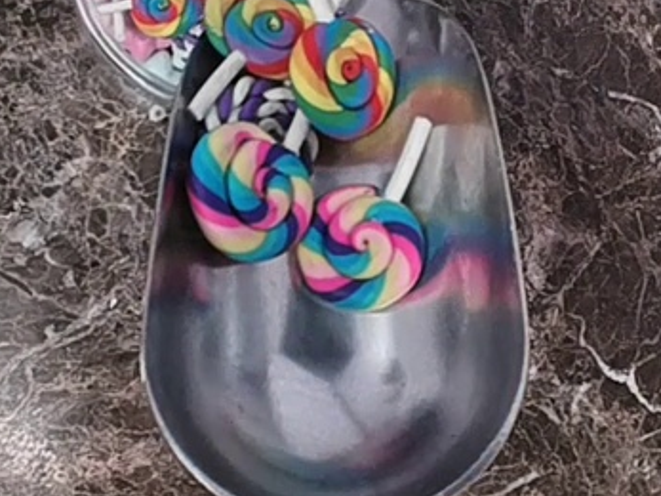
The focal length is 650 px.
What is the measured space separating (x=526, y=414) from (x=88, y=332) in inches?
8.88

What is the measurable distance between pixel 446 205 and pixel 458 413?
34mm

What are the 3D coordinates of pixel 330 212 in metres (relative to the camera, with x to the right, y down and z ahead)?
(0.000, -0.006, 0.106)

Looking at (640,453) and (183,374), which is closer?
(183,374)

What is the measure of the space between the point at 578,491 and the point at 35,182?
1.119 feet

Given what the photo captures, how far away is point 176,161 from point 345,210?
2.9 cm

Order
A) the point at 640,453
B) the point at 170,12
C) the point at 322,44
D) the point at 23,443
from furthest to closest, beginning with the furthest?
the point at 640,453 → the point at 23,443 → the point at 170,12 → the point at 322,44

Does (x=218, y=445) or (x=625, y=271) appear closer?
(x=218, y=445)

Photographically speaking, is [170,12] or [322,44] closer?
[322,44]

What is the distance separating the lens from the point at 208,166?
4.13 inches

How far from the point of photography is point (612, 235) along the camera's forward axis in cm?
33.0

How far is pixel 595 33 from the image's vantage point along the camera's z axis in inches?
11.91

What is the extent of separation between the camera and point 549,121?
0.987ft

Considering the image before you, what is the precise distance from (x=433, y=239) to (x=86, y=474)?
0.21 m

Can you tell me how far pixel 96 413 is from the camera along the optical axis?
249 mm

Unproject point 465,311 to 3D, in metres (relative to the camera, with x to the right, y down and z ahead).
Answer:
(0.021, 0.010, 0.101)

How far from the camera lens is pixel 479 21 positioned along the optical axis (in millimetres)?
277

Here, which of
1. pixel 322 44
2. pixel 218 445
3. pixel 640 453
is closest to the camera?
pixel 218 445

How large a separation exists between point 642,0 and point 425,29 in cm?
26.4

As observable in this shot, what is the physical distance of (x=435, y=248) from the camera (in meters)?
0.11

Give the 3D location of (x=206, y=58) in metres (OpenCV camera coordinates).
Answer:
(-0.023, -0.035, 0.115)

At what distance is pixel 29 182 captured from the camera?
22.4cm

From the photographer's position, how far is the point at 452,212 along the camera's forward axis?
0.11 meters
